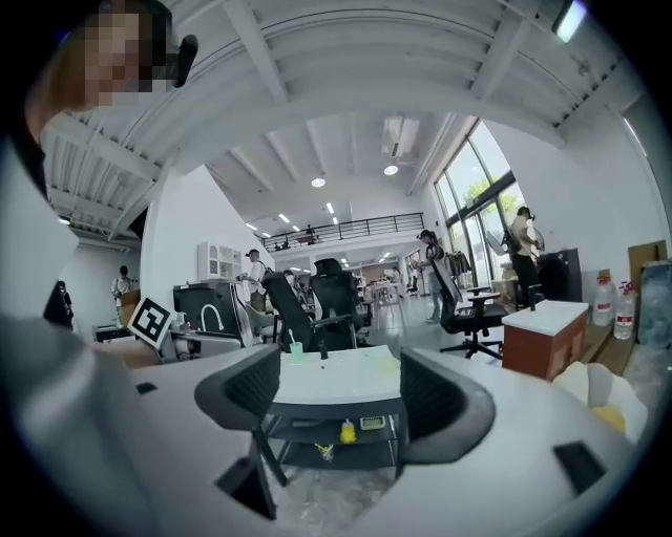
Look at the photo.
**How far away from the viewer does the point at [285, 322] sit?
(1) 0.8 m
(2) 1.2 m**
(2) 1.2 m

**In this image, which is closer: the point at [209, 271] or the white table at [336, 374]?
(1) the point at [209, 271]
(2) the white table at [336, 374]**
(2) the white table at [336, 374]

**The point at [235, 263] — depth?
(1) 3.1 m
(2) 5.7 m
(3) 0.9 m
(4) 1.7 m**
(1) 3.1 m

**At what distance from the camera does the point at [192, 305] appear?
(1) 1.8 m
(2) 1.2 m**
(2) 1.2 m

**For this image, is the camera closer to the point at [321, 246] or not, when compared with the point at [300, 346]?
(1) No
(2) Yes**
(1) No

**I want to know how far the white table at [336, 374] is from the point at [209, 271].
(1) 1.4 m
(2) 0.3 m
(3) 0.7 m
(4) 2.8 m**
(4) 2.8 m

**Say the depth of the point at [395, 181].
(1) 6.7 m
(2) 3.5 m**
(1) 6.7 m

